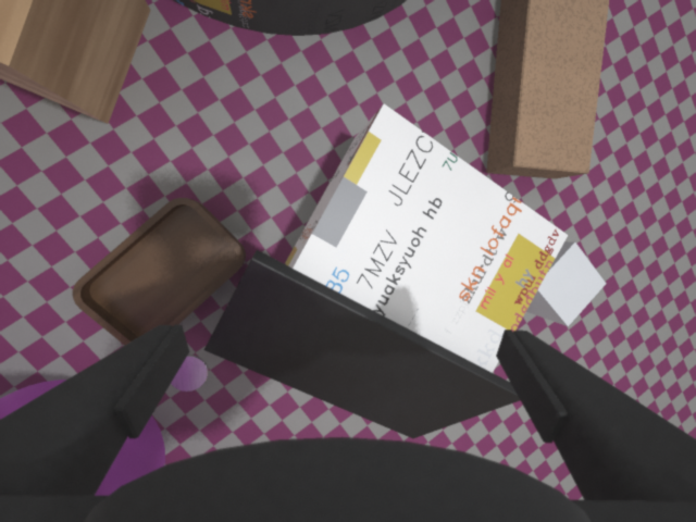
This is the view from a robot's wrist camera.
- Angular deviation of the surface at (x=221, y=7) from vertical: 0 deg
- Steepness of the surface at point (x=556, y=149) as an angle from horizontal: 0 deg
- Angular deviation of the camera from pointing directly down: 14 deg
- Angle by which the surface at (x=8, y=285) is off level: 0 deg
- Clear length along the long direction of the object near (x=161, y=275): 3 in
